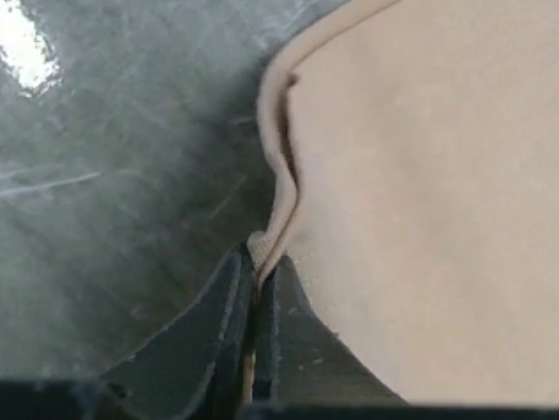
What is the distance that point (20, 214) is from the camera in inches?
8.35

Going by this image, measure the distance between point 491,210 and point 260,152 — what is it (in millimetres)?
118

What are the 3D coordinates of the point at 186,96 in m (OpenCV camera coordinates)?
(-0.031, -0.038, 0.232)

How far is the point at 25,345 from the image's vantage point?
21.8cm

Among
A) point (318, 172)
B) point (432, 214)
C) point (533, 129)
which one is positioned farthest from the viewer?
point (533, 129)

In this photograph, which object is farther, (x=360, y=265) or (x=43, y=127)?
(x=360, y=265)

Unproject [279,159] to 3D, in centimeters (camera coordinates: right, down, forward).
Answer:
(0.0, -1.7, 22.7)

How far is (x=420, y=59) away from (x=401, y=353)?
12.2 centimetres

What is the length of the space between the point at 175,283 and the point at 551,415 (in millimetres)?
212

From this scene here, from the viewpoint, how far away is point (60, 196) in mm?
217

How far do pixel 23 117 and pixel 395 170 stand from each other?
0.466ft

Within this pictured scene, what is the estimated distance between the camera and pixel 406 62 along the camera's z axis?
0.892 ft

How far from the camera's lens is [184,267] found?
0.787 feet

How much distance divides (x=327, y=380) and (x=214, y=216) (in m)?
0.16

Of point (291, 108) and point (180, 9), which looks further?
point (291, 108)

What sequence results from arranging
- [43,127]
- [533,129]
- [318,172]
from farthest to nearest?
1. [533,129]
2. [318,172]
3. [43,127]

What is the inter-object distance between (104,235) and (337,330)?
101 millimetres

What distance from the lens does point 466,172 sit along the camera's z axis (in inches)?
11.61

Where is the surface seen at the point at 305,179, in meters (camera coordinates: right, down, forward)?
(0.010, -0.012, 0.255)

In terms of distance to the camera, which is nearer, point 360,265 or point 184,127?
point 184,127

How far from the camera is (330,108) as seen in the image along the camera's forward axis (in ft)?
0.85

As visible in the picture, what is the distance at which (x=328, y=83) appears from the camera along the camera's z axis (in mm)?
256

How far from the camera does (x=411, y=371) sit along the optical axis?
296 mm
